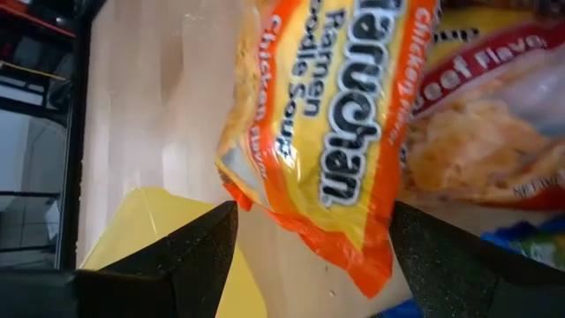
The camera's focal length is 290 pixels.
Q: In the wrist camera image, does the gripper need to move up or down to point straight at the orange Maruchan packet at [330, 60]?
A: up
